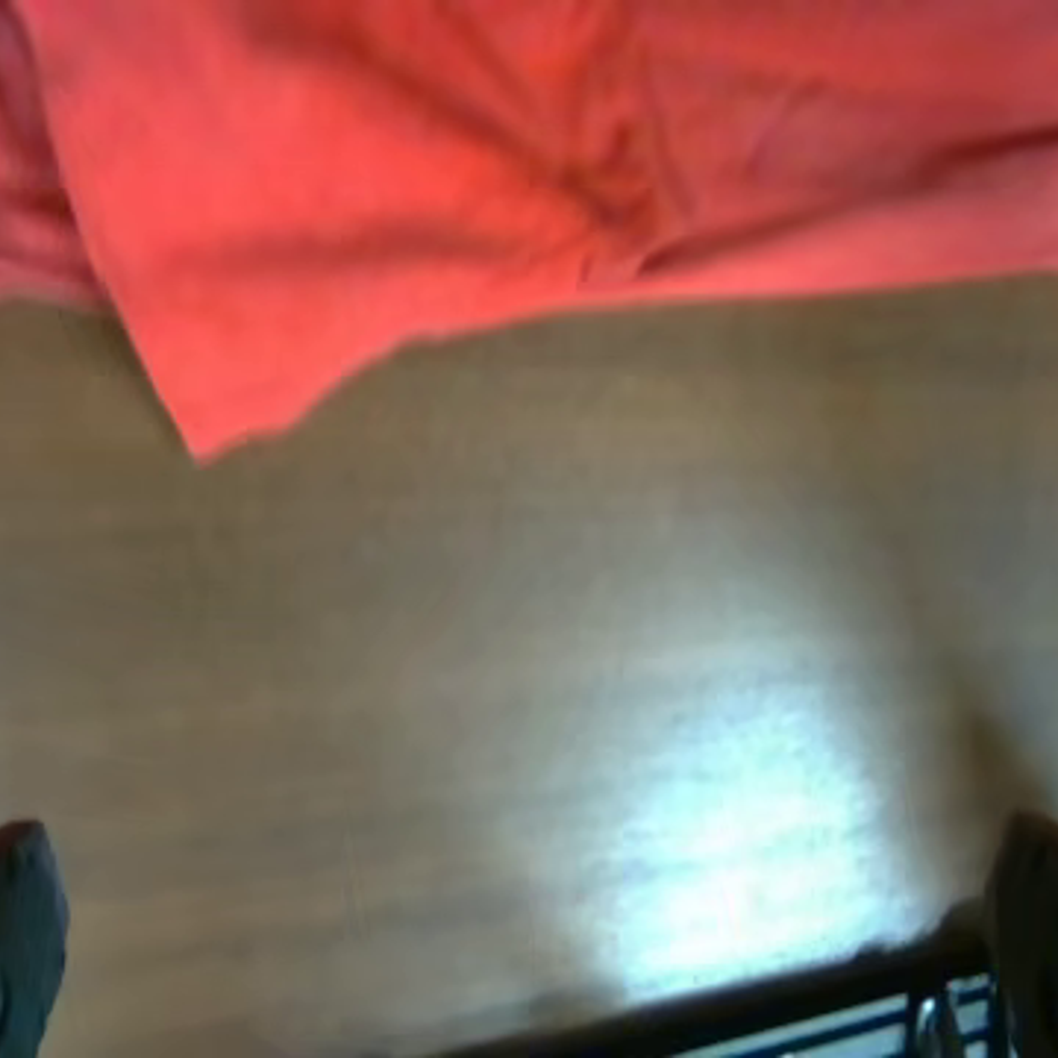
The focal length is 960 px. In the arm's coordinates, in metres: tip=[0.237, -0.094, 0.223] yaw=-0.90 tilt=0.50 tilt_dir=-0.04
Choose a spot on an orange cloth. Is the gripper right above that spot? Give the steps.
Orange cloth: pixel (357, 177)
Going straight down, the gripper lands at: (288, 574)
Offset right in the image ≈ 0.017 m
Offset up in the image ≈ 0.122 m
Image right, in the arm's axes = (cos(yaw), sin(yaw)) = (cos(-0.90), sin(-0.90)) = (0.622, -0.783)
Image up, in the arm's axes = (-sin(yaw), cos(yaw)) = (0.783, 0.622)
Move = offset right · image right + offset up · image up = 0.017 · (0.622, -0.783) + 0.122 · (0.783, 0.622) = (0.106, 0.063) m
Goal = tip + move = (0.237, -0.094) + (0.106, 0.063) = (0.343, -0.031) m
Length of the move = √(0.106² + 0.063²) = 0.123 m
Lined up (within 0.02 m)? 0.123 ≥ 0.02, so no
